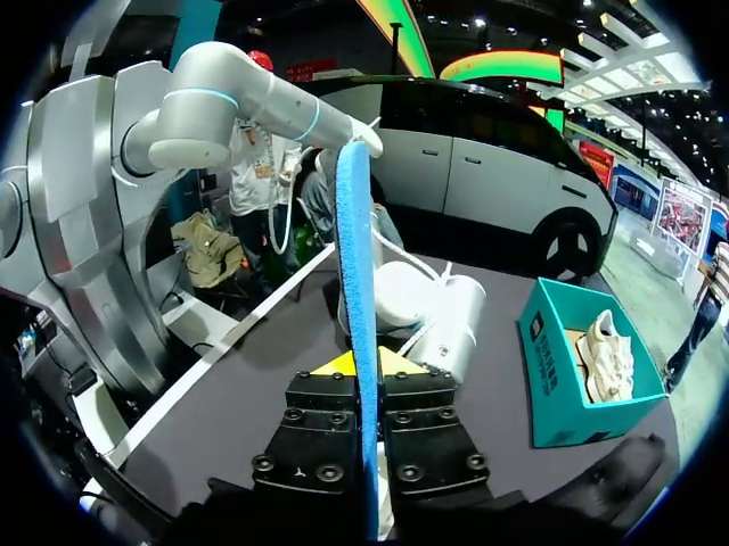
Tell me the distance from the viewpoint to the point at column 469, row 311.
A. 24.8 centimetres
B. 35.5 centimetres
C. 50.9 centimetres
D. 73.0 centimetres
B

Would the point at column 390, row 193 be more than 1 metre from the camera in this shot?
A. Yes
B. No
A

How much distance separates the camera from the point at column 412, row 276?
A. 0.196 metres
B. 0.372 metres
B

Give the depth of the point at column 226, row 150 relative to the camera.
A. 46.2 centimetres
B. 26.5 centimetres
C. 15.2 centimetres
B

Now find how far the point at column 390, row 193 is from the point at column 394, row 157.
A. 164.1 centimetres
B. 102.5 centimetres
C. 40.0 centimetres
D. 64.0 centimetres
C

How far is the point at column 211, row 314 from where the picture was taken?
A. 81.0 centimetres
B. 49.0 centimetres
A

